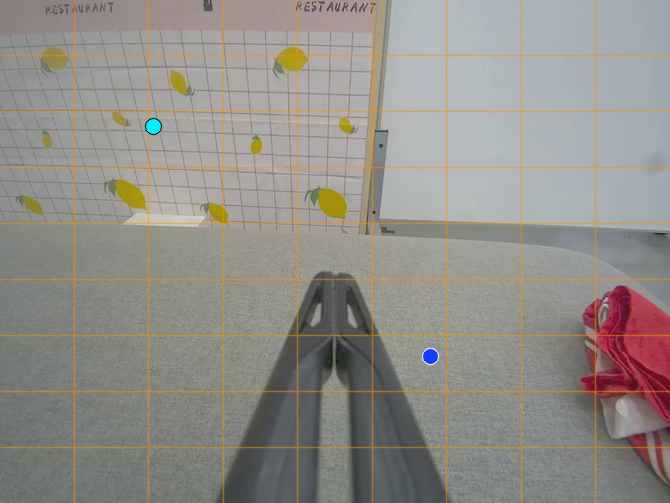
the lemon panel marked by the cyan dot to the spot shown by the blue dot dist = 89.6 centimeters
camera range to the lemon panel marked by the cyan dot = 86.3 centimeters
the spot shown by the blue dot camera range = 27.8 centimeters
